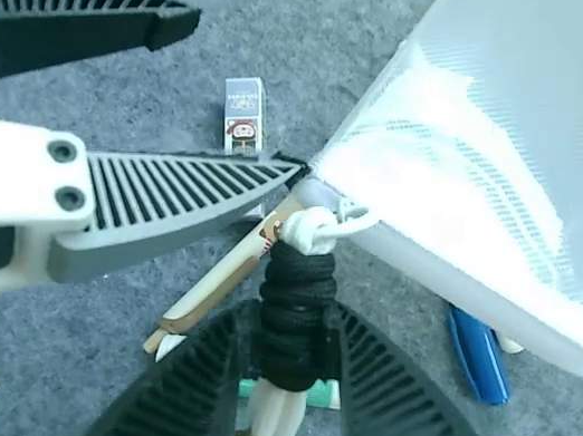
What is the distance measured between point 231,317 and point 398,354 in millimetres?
39

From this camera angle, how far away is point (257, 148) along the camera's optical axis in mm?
212

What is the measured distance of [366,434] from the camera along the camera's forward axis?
3.28 inches

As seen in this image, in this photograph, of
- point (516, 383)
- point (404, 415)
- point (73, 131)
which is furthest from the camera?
point (73, 131)

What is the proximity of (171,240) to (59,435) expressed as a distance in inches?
5.67

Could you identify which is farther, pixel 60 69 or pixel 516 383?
pixel 60 69

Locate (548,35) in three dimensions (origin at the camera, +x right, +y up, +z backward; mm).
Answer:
(120, 86, -230)

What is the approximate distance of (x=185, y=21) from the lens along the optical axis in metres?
0.148

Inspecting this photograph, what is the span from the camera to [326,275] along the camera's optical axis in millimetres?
120

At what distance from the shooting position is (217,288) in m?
0.207

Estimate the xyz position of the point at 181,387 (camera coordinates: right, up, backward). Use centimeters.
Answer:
(-2.0, -3.2, -9.5)

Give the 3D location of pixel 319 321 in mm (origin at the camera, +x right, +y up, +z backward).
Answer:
(7, -25, -119)

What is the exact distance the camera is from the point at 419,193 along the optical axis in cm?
21.3

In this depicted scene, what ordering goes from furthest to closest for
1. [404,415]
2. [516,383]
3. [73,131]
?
[73,131] > [516,383] > [404,415]

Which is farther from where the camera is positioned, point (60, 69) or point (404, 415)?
point (60, 69)

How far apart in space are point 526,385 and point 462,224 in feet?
0.235

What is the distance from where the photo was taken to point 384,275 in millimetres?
215

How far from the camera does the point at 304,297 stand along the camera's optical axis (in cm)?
11.8

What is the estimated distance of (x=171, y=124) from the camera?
231 mm

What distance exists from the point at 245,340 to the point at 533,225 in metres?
0.152

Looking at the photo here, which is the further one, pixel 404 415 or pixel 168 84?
pixel 168 84

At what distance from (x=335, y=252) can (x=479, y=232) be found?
0.062 metres
